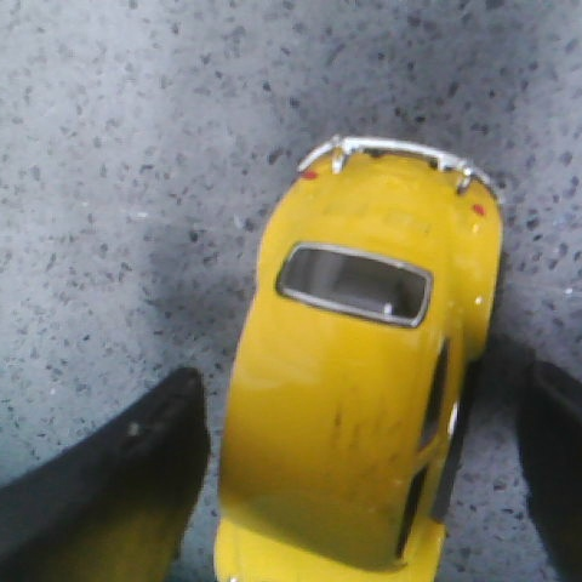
Up or down from the gripper's aim in the wrist cam: how far to the yellow beetle near [365, 327]?
2.9 centimetres up

What would it take, sideways and vertically, for the arm to point at the chrome bumper near [338, 146]?
0.4 centimetres left, 5.2 centimetres up

I want to know how far the chrome bumper near [338, 146] is from the camera.
12.4 centimetres

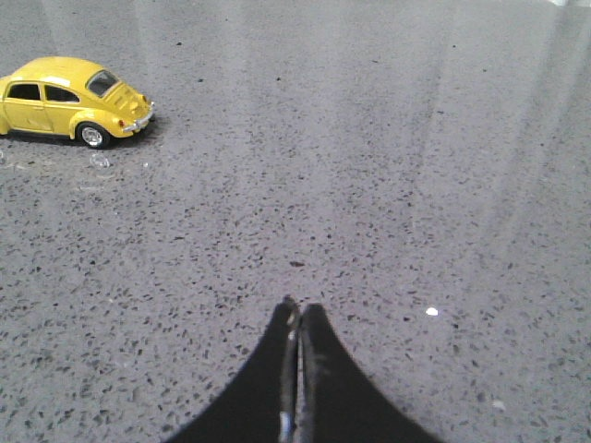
Up or down from the gripper's aim in the wrist cam: how far to the chrome bumper near [140, 124]?
2.5 centimetres up

What would it take, sideways and vertically, for the arm to point at the yellow beetle near [62, 96]?
12.9 centimetres left, 4.2 centimetres up

I want to know how far the yellow beetle near [62, 96] is from the camera.
25.2 centimetres

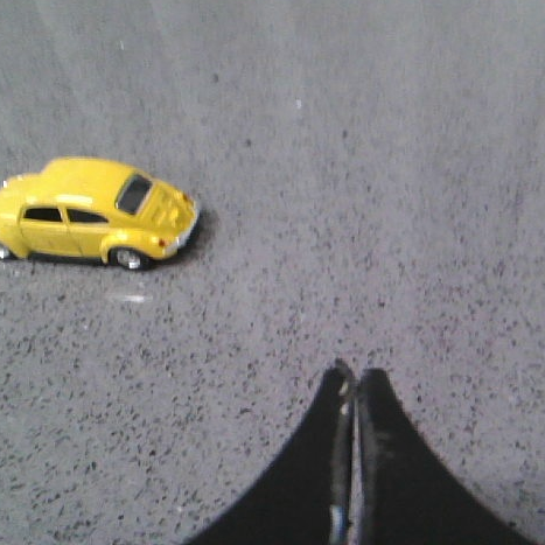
I want to know how far the yellow beetle near [88, 207] is from the camera.
26.1 centimetres

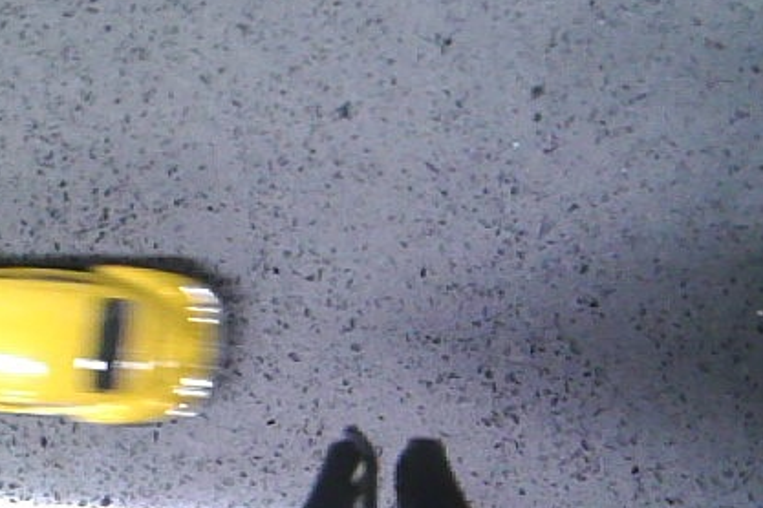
I want to know how far the yellow beetle near [101, 344] is from the camera.
24.4 centimetres

